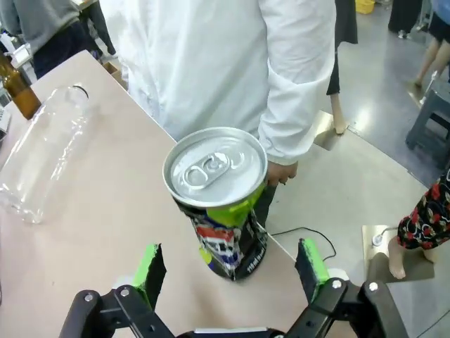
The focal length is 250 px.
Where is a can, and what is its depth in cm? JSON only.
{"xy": [214, 169], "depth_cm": 11.9}
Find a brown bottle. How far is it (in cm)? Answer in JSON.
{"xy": [21, 91], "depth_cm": 40.3}
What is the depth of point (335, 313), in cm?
8.3
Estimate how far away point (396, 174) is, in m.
1.157
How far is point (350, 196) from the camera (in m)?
1.148
